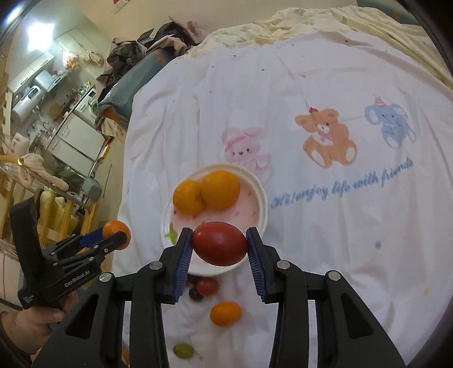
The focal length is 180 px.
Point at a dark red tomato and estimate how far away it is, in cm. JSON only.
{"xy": [219, 243], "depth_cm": 10.9}
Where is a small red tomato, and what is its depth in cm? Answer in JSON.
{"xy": [207, 286], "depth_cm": 23.0}
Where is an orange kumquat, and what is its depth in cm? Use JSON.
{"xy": [226, 313], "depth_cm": 18.7}
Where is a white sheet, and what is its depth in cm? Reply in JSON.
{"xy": [326, 85], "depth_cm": 29.3}
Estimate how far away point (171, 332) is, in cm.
21.4
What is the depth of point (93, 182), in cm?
160.9
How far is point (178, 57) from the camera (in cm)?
61.6
